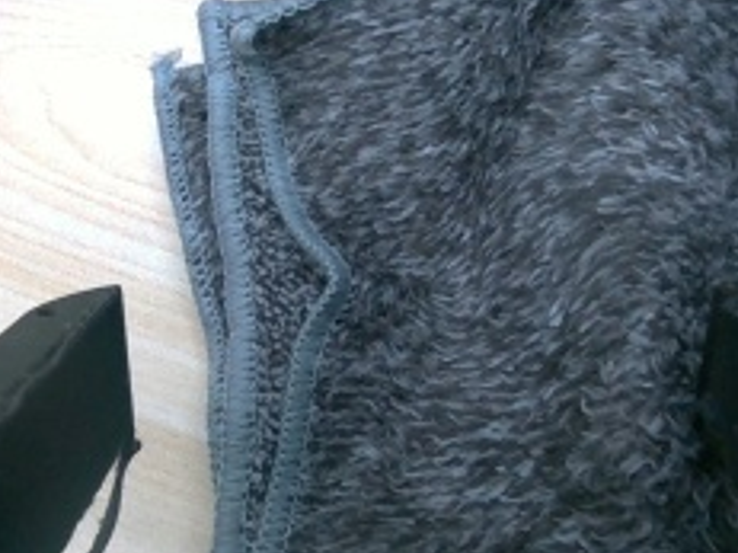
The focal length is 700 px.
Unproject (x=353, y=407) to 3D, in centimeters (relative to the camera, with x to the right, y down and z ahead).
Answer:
(-0.3, 2.4, 12.6)

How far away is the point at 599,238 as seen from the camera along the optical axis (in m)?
0.120

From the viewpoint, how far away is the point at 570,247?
0.123 metres

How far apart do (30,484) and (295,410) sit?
0.190 feet

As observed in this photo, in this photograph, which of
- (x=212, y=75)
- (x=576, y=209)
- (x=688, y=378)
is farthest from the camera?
(x=212, y=75)

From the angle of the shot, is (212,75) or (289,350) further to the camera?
(212,75)

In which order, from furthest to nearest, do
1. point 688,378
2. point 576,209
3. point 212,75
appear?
point 212,75 > point 576,209 > point 688,378

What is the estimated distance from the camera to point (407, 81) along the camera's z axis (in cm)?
13.6

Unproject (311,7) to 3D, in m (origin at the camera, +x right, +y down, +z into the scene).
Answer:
(-0.011, -0.053, 0.136)

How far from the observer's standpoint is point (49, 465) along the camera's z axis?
72 mm

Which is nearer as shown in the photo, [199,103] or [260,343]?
[260,343]

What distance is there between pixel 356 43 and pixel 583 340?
0.234 ft

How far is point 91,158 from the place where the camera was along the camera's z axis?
0.164 metres

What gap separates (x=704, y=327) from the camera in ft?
0.357

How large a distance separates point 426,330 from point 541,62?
0.199 feet

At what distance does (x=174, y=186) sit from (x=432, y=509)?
8.5cm

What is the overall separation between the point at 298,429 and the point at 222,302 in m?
0.032

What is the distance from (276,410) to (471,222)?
5.2 cm

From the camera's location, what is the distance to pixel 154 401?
145mm

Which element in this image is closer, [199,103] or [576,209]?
[576,209]

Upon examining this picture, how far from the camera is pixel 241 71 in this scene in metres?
0.150

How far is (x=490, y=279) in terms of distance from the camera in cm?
13.3

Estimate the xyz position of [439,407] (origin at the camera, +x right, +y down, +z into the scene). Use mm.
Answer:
(12, 23, 124)
